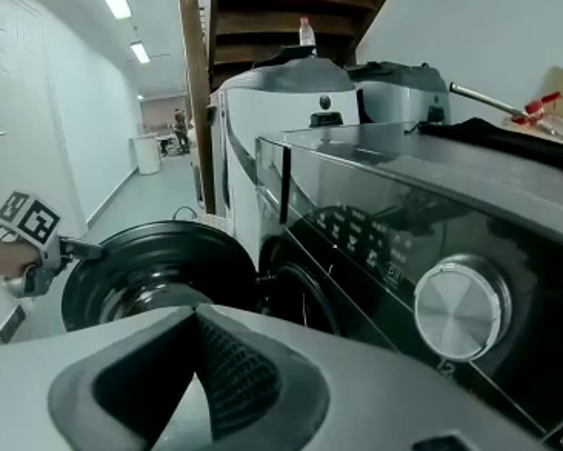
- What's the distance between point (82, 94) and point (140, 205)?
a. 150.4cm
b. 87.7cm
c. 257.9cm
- a
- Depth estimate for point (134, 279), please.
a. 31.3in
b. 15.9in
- b
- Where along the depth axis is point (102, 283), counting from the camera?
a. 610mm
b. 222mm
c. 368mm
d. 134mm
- c
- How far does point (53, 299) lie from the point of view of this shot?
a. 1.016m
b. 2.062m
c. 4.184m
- a
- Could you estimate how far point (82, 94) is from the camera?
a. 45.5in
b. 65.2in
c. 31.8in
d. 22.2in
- b
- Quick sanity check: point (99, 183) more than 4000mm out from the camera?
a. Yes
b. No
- b
